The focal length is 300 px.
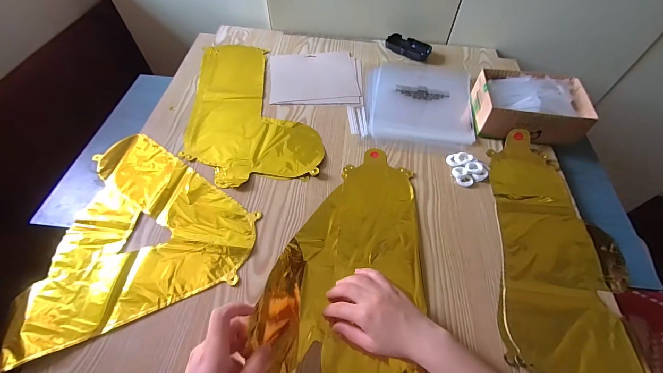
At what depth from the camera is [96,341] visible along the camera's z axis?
1.284 feet

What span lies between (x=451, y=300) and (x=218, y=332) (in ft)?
1.02

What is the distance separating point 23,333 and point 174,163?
0.30m

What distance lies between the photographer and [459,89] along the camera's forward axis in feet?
2.21

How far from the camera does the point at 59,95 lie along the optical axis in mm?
931

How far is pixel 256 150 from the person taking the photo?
0.57 meters

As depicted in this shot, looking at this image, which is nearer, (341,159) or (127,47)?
(341,159)

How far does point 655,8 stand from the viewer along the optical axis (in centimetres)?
68.3

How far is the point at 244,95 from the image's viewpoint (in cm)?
66.0

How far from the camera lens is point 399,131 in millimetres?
607

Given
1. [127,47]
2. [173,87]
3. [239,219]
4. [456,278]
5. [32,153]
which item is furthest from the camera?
[127,47]

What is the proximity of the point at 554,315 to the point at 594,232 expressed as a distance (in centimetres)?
19.6

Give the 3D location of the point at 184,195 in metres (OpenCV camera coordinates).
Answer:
(-0.252, 0.015, 0.514)

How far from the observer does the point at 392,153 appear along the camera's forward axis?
0.57 meters

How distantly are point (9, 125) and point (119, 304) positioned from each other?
0.76 m

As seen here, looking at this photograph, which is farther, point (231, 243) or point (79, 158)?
point (79, 158)

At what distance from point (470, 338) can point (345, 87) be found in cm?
53.4

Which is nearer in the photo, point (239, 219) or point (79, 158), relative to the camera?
point (239, 219)

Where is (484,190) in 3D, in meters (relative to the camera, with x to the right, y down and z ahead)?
(0.269, 0.007, 0.530)

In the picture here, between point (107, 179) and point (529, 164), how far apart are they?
0.77 m

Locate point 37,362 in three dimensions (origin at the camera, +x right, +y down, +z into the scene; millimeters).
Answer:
(-363, 217, 372)

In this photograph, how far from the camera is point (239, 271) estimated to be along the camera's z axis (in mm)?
442

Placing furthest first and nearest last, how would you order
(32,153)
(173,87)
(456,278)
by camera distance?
(32,153), (173,87), (456,278)
